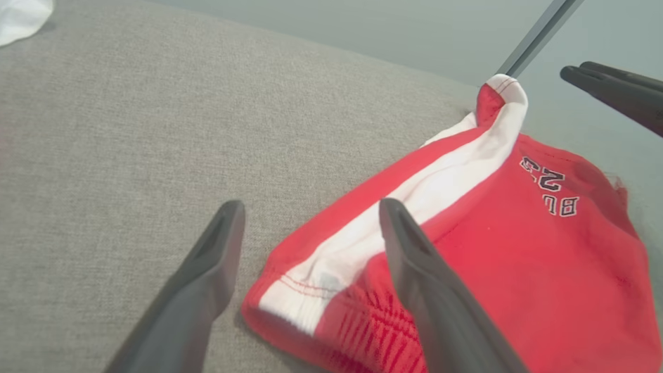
distance from camera to pixel (419,262), in millimetres?
80
what is distance of pixel (557,353) to the camera
(Unit: millimetres)
156
What's the as-the-crow-flies distance from pixel (270,186) to pixel (419,262), in millimetres?
112
